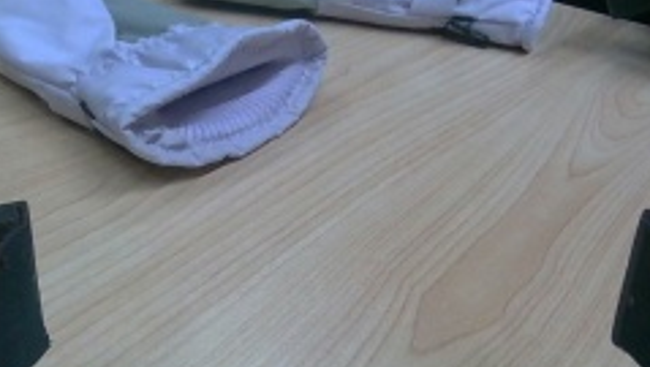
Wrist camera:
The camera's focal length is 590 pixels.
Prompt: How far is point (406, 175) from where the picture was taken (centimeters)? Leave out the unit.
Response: 25

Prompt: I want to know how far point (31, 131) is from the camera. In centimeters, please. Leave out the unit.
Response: 25

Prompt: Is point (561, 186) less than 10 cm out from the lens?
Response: no

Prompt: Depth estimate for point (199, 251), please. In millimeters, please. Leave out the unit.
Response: 193

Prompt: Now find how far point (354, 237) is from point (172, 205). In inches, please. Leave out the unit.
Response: 3

